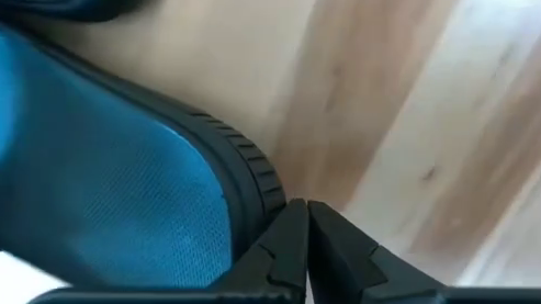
Between point (440, 36) and point (60, 107), how much farther out is the latter? Use millimeters. Return JSON.

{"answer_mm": 28}

What distance separates point (392, 249) from the camera? Use millimeters. Return JSON.

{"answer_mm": 122}

the camera and point (317, 10) more than 300mm apart? Return JSON.

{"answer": false}

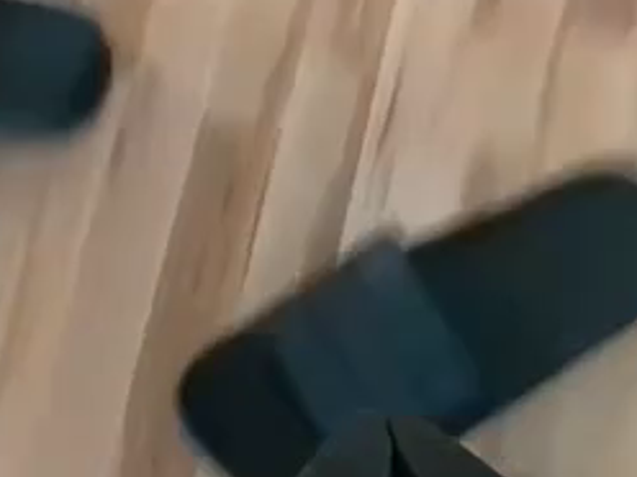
Between point (484, 365) and point (155, 103), how much farther out is the latter? Use millimeters. Return JSON.

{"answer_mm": 73}

What distance separates point (224, 406) from the camera? Use millimeters. Return JSON.

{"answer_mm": 394}

the camera and point (16, 380) more than 1000mm apart? Return JSON.

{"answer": false}

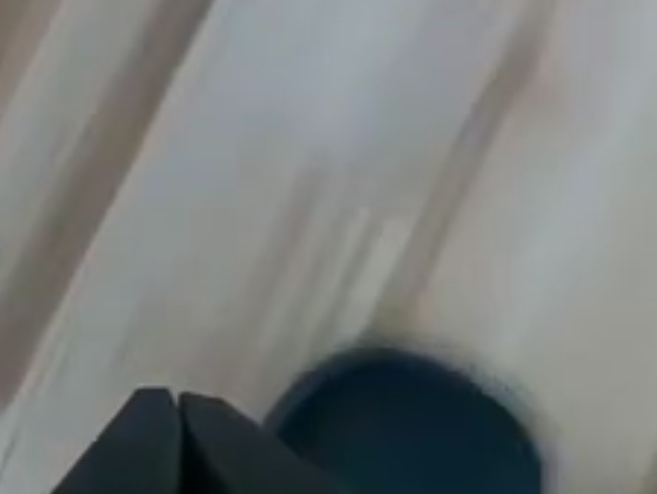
What distance separates point (532, 247) from the camera? Use millimeters. Return JSON.

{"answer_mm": 312}

the camera and point (354, 451) more than 160mm apart? Return JSON.

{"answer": true}

